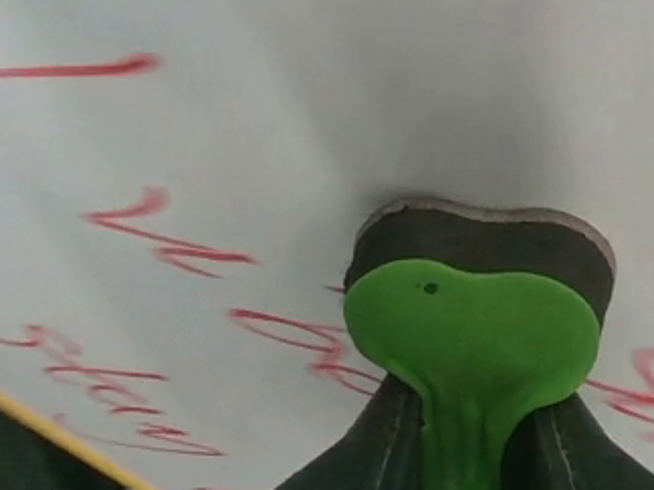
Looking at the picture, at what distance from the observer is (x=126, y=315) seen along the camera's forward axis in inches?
7.63

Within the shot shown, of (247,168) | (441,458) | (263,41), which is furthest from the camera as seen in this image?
(247,168)

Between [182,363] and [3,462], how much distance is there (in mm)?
159

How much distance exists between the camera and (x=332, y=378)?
0.600 ft

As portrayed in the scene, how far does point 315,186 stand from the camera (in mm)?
139

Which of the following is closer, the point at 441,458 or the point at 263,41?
the point at 441,458

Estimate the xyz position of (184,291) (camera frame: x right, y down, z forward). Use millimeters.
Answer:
(-27, 9, 178)

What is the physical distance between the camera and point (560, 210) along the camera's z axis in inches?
4.90

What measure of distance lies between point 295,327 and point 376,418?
2.46 inches

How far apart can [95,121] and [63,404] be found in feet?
0.378

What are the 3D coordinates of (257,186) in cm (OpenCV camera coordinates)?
(-1.0, -0.9, 14.5)

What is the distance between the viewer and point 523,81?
0.365 feet

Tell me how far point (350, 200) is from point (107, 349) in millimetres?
92

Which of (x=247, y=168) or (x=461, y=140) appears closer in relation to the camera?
(x=461, y=140)

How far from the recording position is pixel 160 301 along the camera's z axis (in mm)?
184

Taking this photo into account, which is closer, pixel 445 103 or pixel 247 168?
pixel 445 103

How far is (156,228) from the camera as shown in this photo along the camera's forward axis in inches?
6.52

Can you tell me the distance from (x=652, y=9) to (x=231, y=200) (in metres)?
0.078

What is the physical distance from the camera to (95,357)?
0.702 ft

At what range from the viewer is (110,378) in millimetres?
219

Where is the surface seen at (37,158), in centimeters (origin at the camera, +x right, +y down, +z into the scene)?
(-4.8, -1.5, 16.1)

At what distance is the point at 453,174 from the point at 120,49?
0.167 ft

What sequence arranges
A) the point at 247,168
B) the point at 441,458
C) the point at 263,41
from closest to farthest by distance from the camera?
1. the point at 441,458
2. the point at 263,41
3. the point at 247,168
